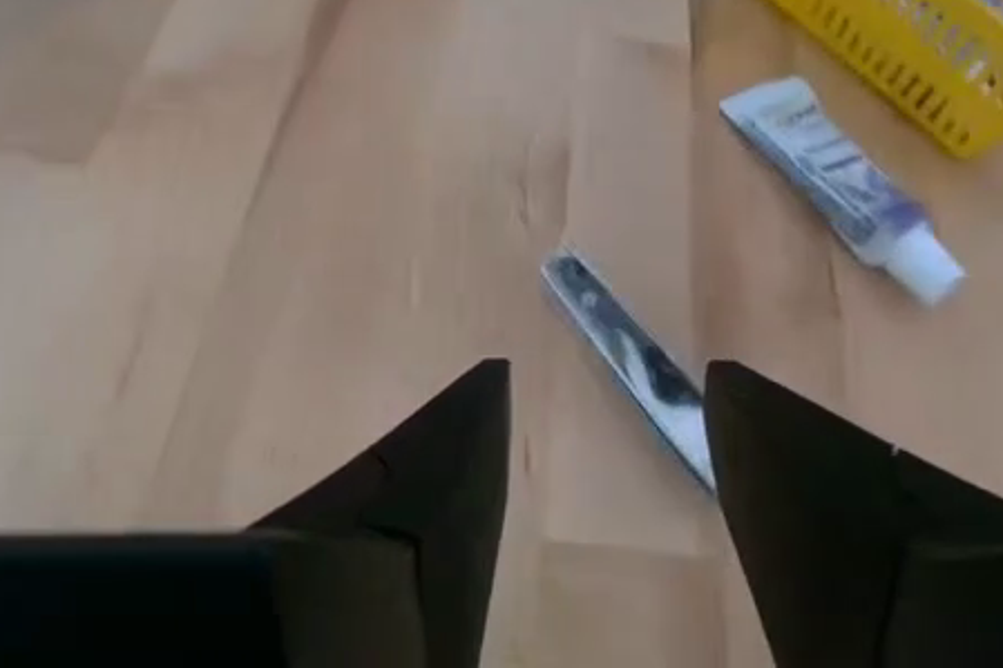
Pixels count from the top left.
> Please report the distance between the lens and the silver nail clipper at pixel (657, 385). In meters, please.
Roughly 0.192 m.
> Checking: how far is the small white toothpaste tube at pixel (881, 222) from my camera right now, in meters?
Roughly 0.235 m.
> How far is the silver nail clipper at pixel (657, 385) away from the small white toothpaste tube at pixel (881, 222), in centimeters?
Roughly 10.1 cm.
